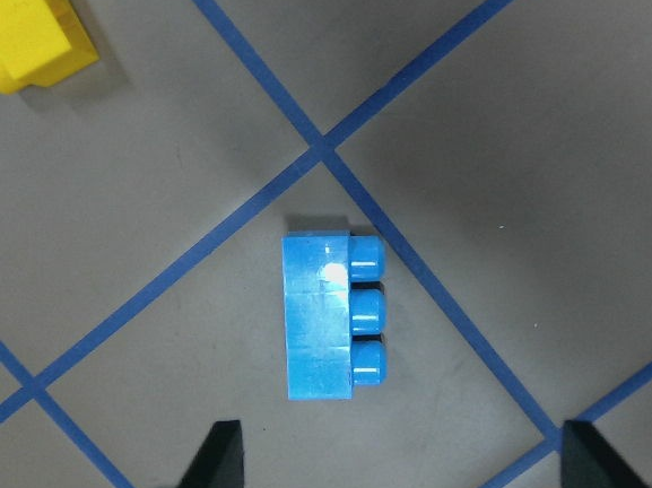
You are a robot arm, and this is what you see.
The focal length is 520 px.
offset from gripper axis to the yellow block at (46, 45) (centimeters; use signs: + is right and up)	[-18.2, 14.8]
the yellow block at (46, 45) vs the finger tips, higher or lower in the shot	higher
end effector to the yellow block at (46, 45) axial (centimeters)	13.3
